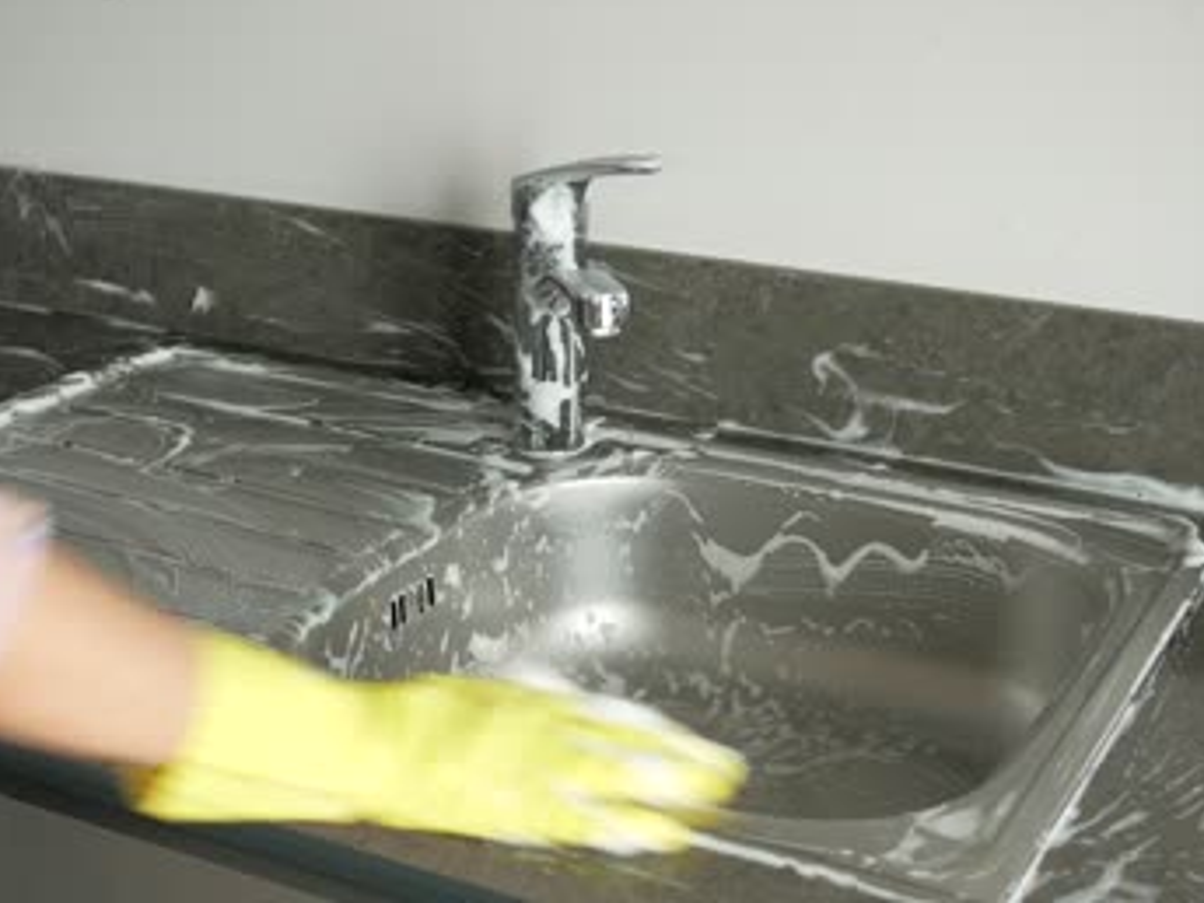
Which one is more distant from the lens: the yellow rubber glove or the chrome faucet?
Comparing the chrome faucet and the yellow rubber glove, the more distant object is the chrome faucet.

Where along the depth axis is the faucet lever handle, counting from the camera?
The distance from the camera to the faucet lever handle is 5.4ft.

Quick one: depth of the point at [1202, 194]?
The point at [1202, 194] appears at a camera distance of 5.2ft.

